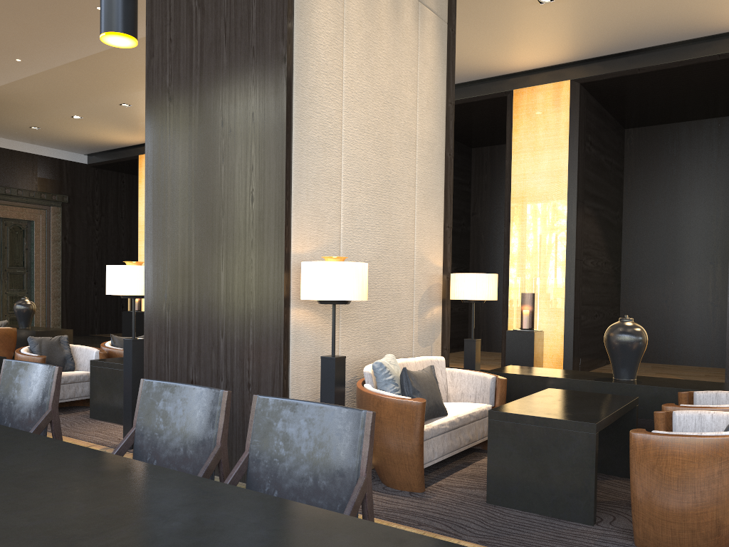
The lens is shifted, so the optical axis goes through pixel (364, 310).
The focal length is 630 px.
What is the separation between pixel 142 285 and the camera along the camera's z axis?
14.4 ft

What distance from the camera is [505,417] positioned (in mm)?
3409

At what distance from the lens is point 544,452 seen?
3293 mm

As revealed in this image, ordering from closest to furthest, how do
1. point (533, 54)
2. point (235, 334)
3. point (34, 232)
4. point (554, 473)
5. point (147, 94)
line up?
point (554, 473) → point (235, 334) → point (147, 94) → point (533, 54) → point (34, 232)

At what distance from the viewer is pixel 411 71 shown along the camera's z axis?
473 cm

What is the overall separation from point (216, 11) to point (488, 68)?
6.04m

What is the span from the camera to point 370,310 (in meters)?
4.37

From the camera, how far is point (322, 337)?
3.93 metres

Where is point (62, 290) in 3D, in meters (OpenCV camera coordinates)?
(-7.17, -0.49, 14.96)

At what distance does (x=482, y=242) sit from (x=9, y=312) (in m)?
10.5

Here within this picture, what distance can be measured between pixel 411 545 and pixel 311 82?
126 inches

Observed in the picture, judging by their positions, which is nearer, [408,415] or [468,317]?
[408,415]

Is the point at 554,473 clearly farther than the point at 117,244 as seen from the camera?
No

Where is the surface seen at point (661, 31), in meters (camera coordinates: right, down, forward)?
(3.62, -3.40, 7.68)

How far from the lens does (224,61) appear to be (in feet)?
12.6

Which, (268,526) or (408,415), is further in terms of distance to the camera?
(408,415)

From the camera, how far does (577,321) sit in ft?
29.8

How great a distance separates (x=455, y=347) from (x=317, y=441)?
10.8m

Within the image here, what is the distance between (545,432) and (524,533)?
0.53m

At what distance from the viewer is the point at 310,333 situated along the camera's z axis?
12.6 ft

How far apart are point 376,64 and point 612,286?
25.4 ft

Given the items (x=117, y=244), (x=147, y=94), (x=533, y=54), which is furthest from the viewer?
(x=117, y=244)

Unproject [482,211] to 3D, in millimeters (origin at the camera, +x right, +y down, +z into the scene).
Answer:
(2381, -1999, 12735)
